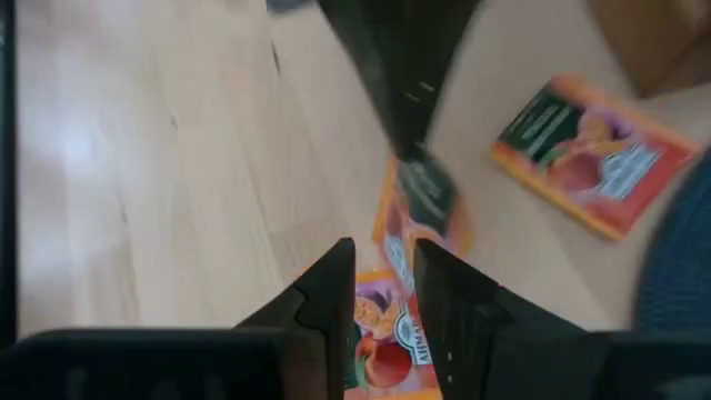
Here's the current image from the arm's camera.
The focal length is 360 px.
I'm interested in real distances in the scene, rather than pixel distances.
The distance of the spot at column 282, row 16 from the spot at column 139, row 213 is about 17.7 cm.
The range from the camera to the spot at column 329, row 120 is 23.2 cm.
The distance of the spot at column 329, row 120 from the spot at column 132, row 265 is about 15.9 cm.
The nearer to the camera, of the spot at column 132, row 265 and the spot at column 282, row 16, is the spot at column 132, row 265.
